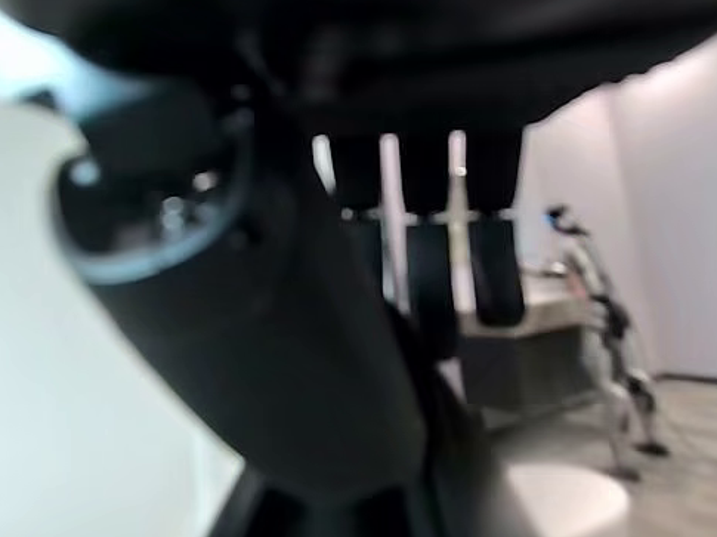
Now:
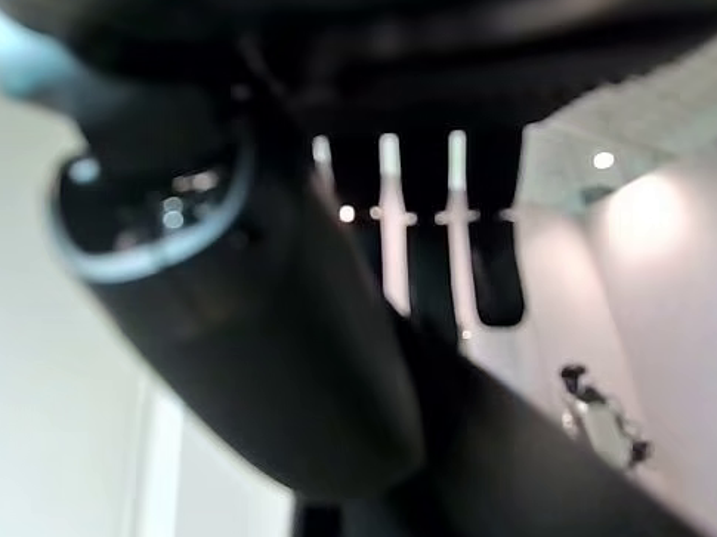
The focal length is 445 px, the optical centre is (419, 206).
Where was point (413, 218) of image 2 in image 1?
moved
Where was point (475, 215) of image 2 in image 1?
moved
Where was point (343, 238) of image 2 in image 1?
on the gripper
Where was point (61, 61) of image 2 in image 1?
moved
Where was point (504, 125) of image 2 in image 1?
on the gripper
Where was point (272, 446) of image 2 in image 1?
on the gripper
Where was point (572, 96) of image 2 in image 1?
on the gripper
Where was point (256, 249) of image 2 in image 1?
on the gripper
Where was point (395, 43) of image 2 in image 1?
on the gripper
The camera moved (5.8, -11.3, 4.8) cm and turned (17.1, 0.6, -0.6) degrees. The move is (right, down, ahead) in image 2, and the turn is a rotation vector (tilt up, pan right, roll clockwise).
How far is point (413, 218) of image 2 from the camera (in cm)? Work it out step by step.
Match in image 1: it moved, so can't triangulate
Depth ~ 13.2 cm
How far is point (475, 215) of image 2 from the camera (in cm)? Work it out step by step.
Match in image 1: it moved, so can't triangulate
Depth ~ 13.2 cm
